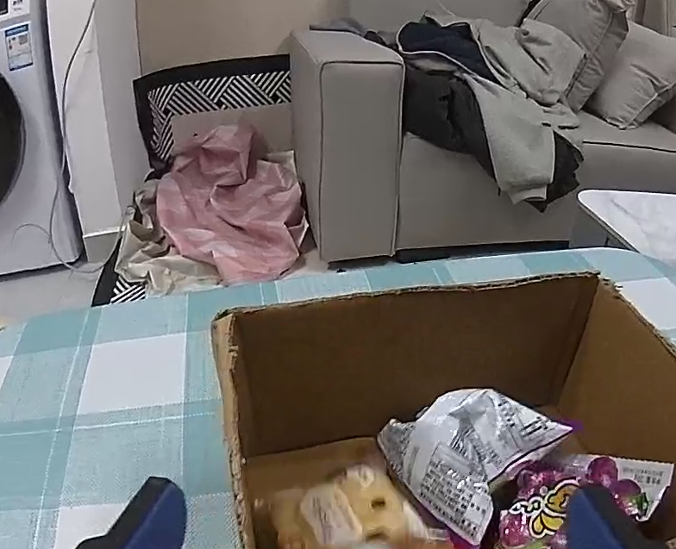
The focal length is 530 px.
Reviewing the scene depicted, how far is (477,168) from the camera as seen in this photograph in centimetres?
122.1

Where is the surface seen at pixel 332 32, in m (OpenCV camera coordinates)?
(-0.028, -0.765, 1.548)

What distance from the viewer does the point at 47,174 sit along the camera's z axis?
4.198ft

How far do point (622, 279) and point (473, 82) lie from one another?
0.906 m

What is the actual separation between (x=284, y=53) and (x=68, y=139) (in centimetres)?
83.6

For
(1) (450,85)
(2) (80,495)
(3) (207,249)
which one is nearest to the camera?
(2) (80,495)

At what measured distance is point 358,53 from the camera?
1178mm

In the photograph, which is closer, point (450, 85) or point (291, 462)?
point (291, 462)

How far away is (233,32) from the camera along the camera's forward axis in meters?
1.728

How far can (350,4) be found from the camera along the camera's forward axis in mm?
1624

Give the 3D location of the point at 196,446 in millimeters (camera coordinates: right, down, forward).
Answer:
(-88, 103, 305)

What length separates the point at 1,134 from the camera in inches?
45.41

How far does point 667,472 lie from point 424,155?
1.085 metres

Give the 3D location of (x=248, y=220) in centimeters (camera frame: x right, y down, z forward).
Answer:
(-25.0, -15.5, 147.0)

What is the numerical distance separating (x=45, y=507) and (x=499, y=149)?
3.744 ft

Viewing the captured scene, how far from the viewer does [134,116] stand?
64.10 inches

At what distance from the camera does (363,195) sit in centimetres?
125.5

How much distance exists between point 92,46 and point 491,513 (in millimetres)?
1382

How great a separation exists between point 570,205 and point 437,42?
0.583m

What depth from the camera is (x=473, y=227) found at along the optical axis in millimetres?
1308

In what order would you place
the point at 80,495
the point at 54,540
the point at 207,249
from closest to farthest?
the point at 54,540 → the point at 80,495 → the point at 207,249

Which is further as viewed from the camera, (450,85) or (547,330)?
(450,85)

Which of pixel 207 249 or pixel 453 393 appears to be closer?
pixel 453 393
